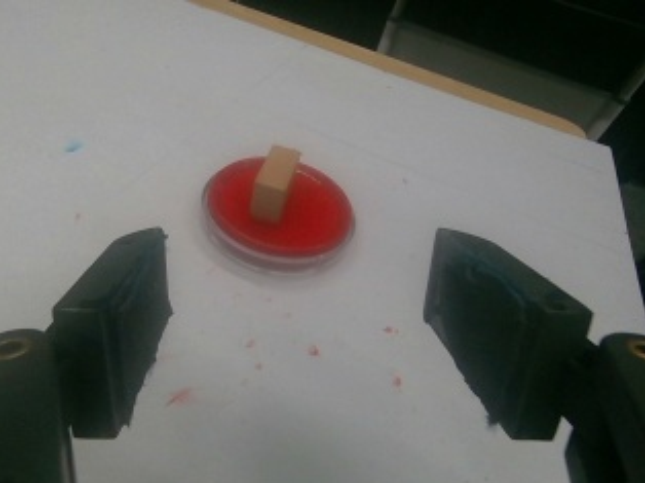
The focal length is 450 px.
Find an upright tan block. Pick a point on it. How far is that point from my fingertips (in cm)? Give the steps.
Where the fingertips would meet: at (297, 272), depth ≈ 11.2 cm
Upright tan block: at (274, 183), depth ≈ 20.2 cm
Forward = object depth − fingertip depth = 20.2 − 11.2 = 9.0 cm
Right of the fingertips ≈ -0.3 cm
Down from the fingertips ≈ -3.5 cm
Total distance = √(forward² + right² + down²) = √(9.0² + (-0.3)² + (-3.5)²) = 9.7 cm
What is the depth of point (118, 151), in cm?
26.3
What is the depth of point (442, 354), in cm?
20.0
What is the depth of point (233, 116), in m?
0.314
